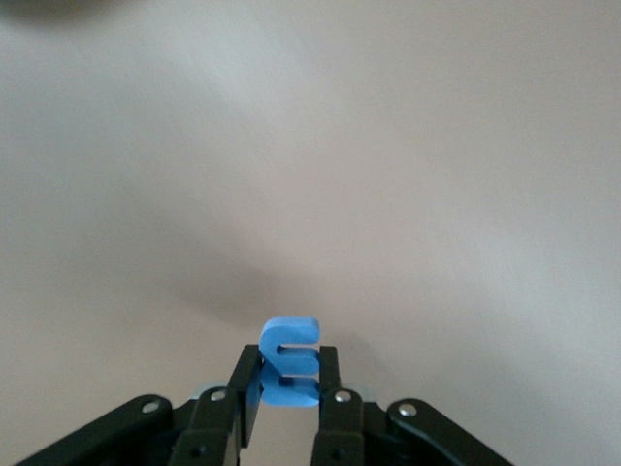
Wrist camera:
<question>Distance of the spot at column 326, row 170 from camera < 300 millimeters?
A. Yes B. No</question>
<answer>A.</answer>
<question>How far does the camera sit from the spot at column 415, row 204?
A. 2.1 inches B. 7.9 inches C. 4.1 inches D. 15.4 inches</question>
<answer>B.</answer>
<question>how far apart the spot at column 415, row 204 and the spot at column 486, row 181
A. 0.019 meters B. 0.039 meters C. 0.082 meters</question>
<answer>B.</answer>
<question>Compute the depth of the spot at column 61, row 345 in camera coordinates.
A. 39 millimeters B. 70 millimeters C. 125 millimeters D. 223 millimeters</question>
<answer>D.</answer>
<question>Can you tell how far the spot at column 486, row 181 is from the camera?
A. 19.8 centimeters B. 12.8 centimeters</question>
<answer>A.</answer>
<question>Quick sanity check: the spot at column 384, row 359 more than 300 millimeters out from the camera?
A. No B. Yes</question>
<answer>A.</answer>
